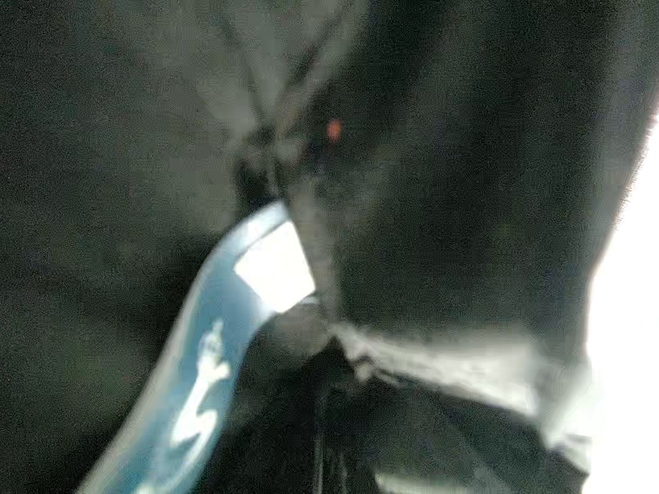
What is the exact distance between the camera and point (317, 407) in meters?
0.089

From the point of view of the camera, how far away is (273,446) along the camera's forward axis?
65mm

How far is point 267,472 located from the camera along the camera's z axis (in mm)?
60

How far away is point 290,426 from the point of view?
0.069 metres

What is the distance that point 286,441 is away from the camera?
6.5 centimetres

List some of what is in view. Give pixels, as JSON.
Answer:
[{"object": "blue printed strip", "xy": [209, 342]}]
